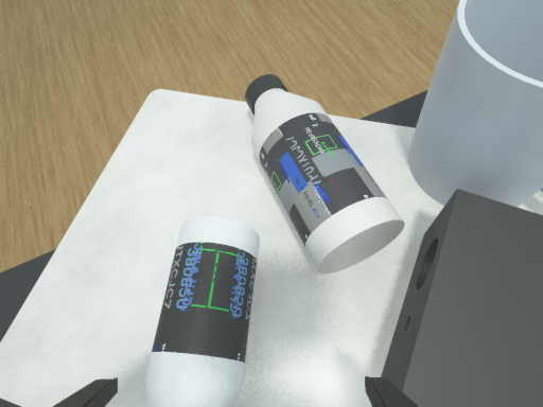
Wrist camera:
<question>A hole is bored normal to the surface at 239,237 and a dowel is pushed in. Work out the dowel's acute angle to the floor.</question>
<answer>around 48 deg</answer>
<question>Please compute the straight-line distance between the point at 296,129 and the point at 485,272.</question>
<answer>around 11.9 centimetres</answer>
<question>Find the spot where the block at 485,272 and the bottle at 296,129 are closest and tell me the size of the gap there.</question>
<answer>around 1.5 centimetres</answer>
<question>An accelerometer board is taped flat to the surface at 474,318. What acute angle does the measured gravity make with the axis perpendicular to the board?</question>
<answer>around 0 deg</answer>
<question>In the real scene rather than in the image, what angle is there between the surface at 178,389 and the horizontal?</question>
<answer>around 24 deg</answer>
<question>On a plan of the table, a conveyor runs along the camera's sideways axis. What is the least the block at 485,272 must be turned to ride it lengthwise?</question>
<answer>around 65 deg</answer>
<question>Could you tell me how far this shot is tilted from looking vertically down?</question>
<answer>around 29 deg</answer>
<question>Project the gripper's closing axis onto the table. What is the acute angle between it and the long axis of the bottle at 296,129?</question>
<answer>around 66 deg</answer>
